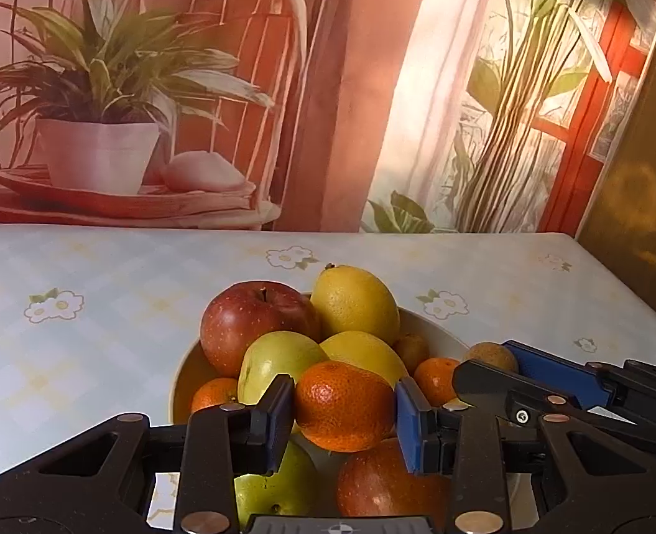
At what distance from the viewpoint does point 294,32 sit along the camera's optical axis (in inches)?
16.18

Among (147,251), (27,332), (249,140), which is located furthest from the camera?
(249,140)

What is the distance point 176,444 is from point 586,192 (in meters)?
0.705

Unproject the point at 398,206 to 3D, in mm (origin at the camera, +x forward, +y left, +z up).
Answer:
(576, -87, 76)

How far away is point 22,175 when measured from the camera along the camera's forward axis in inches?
16.55

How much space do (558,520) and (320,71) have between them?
1.498ft

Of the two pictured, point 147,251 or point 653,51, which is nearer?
point 147,251

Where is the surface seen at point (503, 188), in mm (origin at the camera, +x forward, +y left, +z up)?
(591, -236, 107)

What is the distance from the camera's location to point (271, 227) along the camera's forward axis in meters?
0.538

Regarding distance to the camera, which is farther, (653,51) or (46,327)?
(653,51)

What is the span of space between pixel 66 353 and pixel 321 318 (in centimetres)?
16.3

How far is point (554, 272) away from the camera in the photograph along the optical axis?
0.461m

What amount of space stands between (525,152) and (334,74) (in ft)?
0.925

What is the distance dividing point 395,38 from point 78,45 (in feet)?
1.048

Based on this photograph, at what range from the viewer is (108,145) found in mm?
426

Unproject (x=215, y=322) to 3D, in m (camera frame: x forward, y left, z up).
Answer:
(0.233, 0.058, -0.028)

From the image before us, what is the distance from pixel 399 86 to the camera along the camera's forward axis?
47.8 centimetres

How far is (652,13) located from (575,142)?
0.782ft

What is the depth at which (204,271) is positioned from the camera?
0.354 m

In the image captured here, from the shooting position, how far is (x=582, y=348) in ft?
1.169

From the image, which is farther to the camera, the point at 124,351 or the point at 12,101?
the point at 12,101

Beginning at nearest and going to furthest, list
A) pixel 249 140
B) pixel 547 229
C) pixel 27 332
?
1. pixel 27 332
2. pixel 249 140
3. pixel 547 229

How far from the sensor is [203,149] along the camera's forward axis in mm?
457
